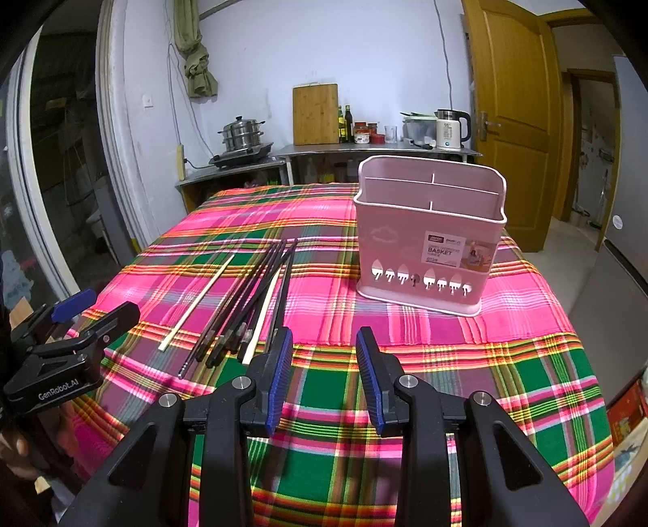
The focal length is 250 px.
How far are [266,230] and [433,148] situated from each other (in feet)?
3.748

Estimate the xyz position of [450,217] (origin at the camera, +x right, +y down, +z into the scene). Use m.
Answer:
(0.108, -0.046, 0.186)

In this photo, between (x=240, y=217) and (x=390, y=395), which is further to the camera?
(x=240, y=217)

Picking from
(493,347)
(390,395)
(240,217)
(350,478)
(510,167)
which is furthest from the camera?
(510,167)

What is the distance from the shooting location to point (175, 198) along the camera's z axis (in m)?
1.325

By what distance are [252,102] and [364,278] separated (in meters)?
1.753

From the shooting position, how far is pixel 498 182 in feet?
0.633

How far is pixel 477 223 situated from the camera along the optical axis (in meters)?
0.178

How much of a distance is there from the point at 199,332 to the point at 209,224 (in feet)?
1.099

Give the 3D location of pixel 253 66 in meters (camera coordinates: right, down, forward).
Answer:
(-0.476, -1.442, 1.257)

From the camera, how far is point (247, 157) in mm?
1254

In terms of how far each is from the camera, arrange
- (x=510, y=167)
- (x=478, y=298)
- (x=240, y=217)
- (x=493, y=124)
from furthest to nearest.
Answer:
(x=510, y=167)
(x=493, y=124)
(x=240, y=217)
(x=478, y=298)

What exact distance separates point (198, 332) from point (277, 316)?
94mm

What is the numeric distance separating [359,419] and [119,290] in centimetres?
43.6

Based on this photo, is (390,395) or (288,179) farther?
(288,179)

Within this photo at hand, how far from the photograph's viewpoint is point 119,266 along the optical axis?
179.5 cm

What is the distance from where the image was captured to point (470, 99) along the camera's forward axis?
1221mm

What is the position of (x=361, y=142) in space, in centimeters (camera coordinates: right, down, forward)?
(25.1, -81.3, 140.0)

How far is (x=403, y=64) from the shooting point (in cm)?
117.0

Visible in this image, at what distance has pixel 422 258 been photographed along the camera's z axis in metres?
0.223

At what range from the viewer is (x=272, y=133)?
1.556 m

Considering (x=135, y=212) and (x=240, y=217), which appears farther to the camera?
(x=135, y=212)

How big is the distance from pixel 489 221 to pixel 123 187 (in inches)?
61.50
